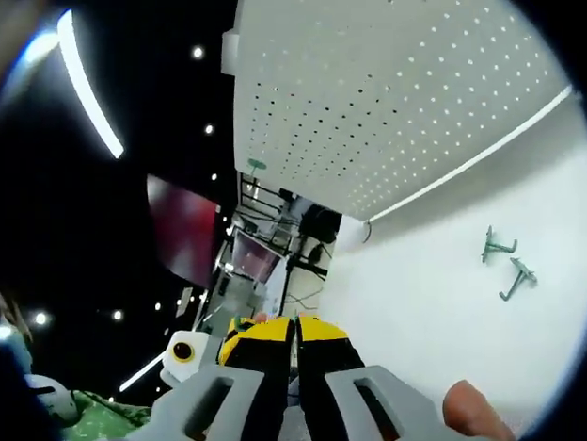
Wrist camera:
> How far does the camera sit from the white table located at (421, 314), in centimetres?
The camera is 21.8 cm from the white table located at (421, 314).
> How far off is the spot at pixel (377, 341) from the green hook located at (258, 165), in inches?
Somewhere around 16.9 in.
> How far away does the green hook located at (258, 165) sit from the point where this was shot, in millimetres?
The green hook located at (258, 165) sits about 428 mm away.
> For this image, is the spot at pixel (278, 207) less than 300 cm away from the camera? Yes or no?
No.
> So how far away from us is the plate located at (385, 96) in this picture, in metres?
Approximately 0.191 m.
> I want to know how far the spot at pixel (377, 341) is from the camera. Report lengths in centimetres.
Approximately 27.7 cm.
